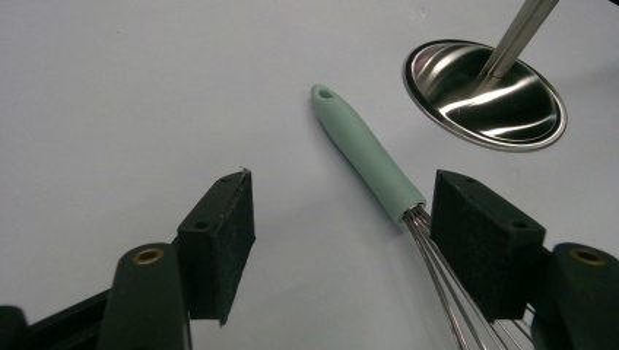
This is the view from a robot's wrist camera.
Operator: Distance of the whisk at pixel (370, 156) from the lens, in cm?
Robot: 20.1
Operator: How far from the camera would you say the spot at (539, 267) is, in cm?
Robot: 6.9
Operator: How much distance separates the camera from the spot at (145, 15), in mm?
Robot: 302
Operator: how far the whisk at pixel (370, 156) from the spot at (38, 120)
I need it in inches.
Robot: 8.9
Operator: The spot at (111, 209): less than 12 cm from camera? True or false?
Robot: false
